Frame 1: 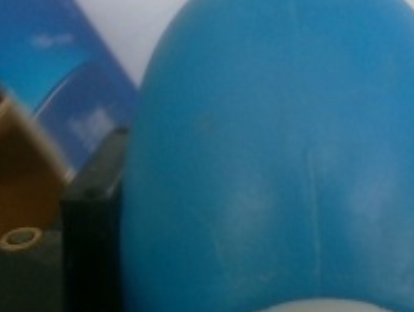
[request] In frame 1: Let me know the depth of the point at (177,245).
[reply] 69 mm
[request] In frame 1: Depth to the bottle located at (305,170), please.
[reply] 66 mm
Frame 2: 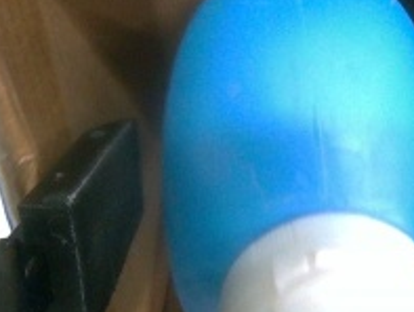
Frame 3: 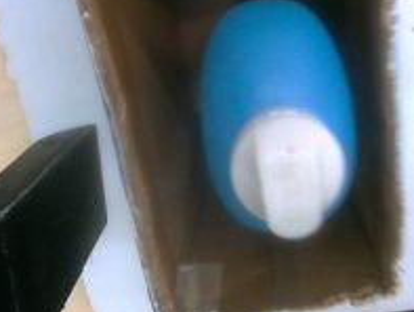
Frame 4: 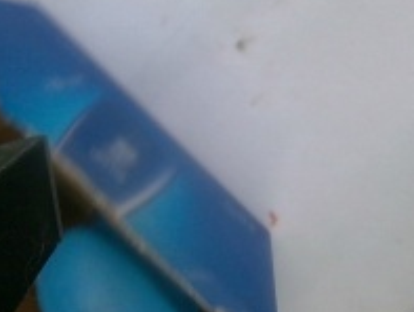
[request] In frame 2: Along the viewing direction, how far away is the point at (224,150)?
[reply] 72 mm
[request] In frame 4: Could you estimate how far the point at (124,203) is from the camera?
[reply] 206 mm
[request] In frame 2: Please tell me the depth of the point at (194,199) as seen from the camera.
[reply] 74 mm
